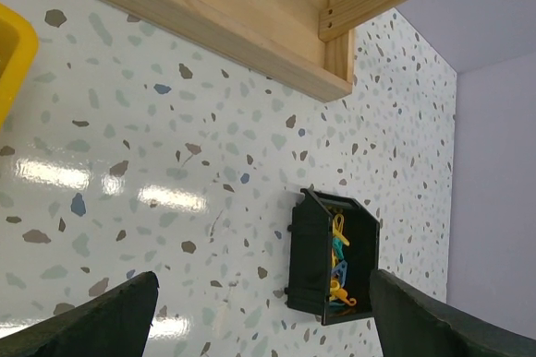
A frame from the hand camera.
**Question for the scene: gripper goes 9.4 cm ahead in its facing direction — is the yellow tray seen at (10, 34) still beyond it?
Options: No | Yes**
Yes

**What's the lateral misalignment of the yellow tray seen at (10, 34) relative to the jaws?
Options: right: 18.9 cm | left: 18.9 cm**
left: 18.9 cm

